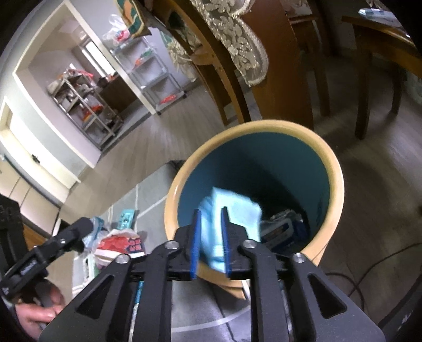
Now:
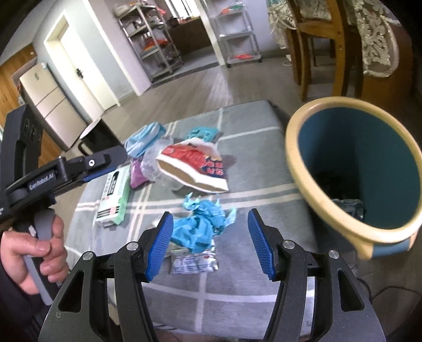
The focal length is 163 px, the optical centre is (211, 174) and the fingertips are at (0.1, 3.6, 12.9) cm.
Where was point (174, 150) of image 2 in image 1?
[105, 242]
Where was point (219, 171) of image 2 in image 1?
[138, 247]
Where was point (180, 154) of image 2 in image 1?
[109, 244]
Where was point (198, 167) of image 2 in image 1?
[123, 249]
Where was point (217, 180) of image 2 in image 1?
[138, 254]
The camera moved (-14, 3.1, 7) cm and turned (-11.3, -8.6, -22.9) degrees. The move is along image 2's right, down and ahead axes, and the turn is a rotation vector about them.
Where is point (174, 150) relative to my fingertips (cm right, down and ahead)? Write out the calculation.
Match in image 1: (105, 242)
Lens distortion: too large to triangulate
Depth ≈ 21.5 cm
Right of the camera ≈ -5.0 cm
Down from the camera ≈ -3.3 cm
Offset = (right, down, depth) - fingertips = (-5.0, -3.3, 21.5) - (0.1, 3.6, 12.9) = (-5.1, -6.9, 8.6) cm
Between the fingers? no
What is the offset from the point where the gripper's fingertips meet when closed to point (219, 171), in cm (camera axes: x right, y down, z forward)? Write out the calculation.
Match in image 1: (138, 247)
Lens distortion: too large to triangulate
Depth ≈ 23.0 cm
Right of the camera ≈ 1.0 cm
Down from the camera ≈ -0.3 cm
Offset = (right, down, depth) - fingertips = (1.0, -0.3, 23.0) - (0.1, 3.6, 12.9) = (0.9, -3.9, 10.1) cm
Between the fingers? no
